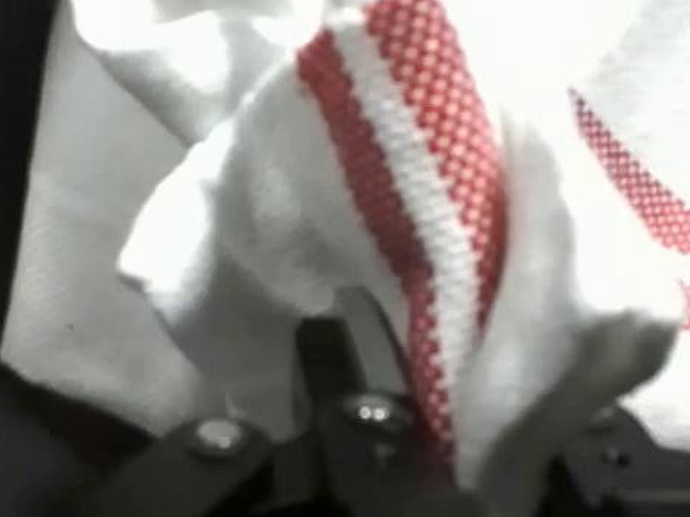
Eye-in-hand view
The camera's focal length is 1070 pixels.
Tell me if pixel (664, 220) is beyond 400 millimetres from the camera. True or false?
False.
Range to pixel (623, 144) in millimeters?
174 millimetres.
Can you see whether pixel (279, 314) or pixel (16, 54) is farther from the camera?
Pixel (16, 54).
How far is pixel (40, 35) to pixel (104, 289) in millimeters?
55 millimetres.
